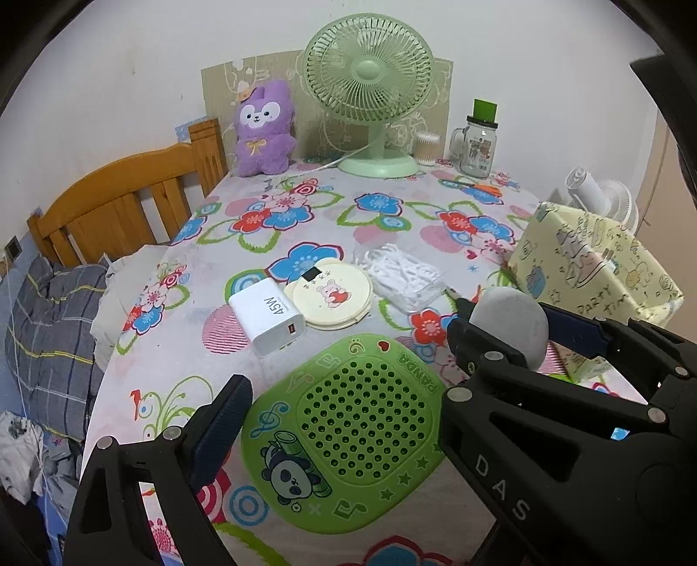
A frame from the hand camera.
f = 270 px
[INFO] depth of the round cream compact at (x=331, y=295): 0.237 m
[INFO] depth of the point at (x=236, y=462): 0.146 m
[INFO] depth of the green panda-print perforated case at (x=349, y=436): 0.098 m
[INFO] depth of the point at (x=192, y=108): 0.434 m
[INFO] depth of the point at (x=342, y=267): 0.259 m
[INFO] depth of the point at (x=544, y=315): 0.118 m
